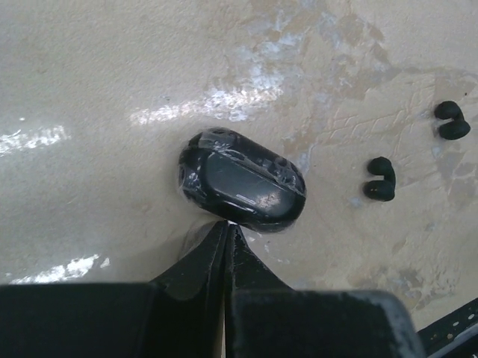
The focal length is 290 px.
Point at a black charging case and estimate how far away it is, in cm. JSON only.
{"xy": [243, 180], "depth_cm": 13.1}
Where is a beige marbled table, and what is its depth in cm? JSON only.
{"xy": [90, 74], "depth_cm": 13.1}
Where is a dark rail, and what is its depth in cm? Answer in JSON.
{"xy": [452, 331], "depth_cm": 21.8}
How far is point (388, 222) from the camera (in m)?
0.191
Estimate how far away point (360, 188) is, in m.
0.182
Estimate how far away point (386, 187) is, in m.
0.173
